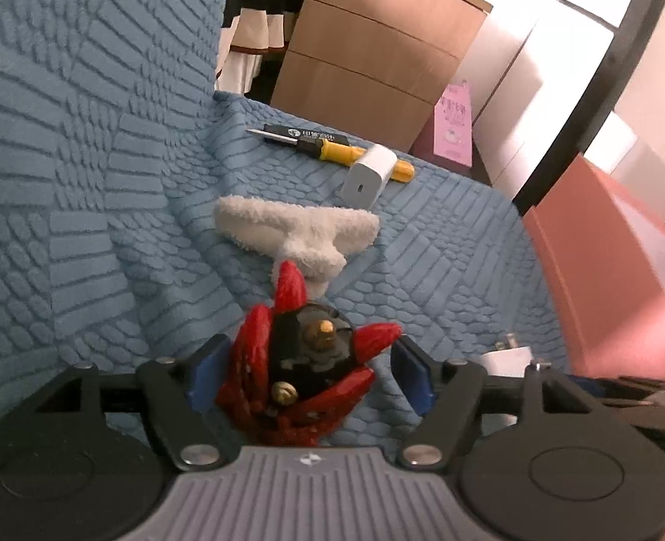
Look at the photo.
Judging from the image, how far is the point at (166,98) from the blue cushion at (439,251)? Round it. Close to 10 inches.
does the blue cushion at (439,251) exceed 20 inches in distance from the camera no
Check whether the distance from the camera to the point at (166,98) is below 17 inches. yes
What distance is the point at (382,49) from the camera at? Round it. 31 inches.
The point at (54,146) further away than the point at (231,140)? no
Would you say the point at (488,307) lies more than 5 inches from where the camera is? yes
